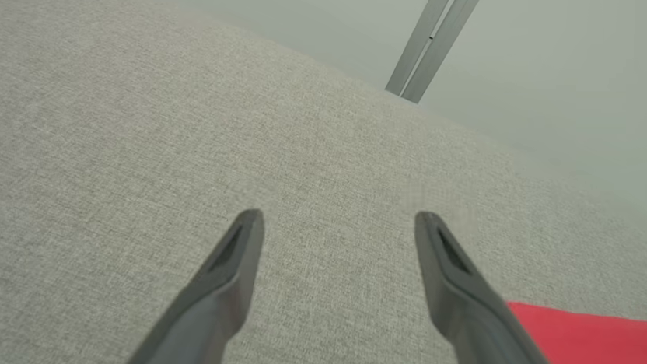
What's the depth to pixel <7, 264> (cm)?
approximately 15.2 cm

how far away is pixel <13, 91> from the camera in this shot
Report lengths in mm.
approximately 224 mm

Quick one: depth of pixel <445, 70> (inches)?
approximately 28.6 in

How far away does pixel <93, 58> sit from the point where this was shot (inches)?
approximately 10.8 in

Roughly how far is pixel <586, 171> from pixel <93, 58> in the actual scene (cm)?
approximately 90.2 cm

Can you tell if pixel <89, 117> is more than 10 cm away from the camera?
yes

